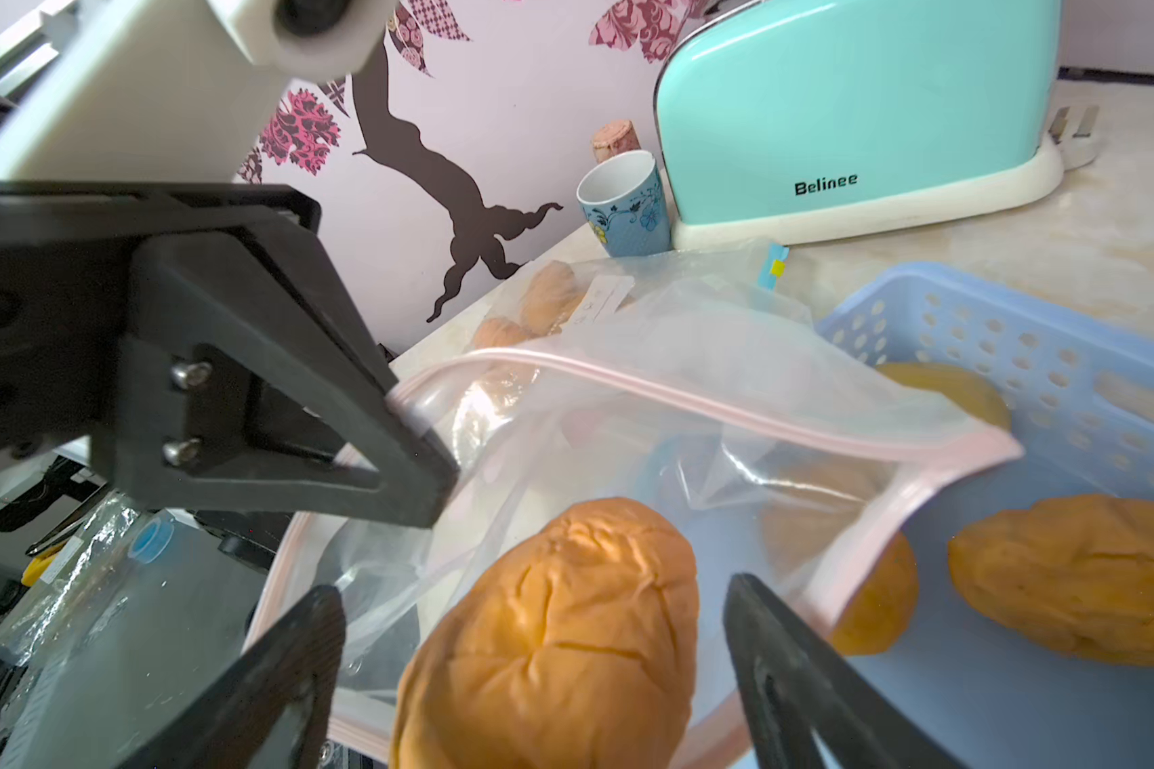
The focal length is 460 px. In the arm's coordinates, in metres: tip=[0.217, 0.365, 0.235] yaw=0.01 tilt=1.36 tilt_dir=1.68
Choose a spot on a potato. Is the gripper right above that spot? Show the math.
Potato: at (548, 652)
Where the gripper would land: (537, 607)
Offset right in the image ≈ 0.003 m
Offset up in the image ≈ -0.008 m
Image right, in the arm's axes = (cos(yaw), sin(yaw)) = (cos(0.01), sin(0.01)) = (1.000, 0.010)
Image up, in the arm's axes = (-sin(yaw), cos(yaw)) = (-0.010, 1.000)
Move = offset right * image right + offset up * image up = 0.003 * (1.000, 0.010) + (-0.008) * (-0.010, 1.000) = (0.003, -0.008) m
Target = tip + move = (0.217, 0.365) + (0.003, -0.008) = (0.220, 0.357) m
Distance to move = sqrt(0.003^2 + (-0.008)^2) = 0.009 m
Lined up (within 0.02 m)? 0.009 < 0.02, so yes
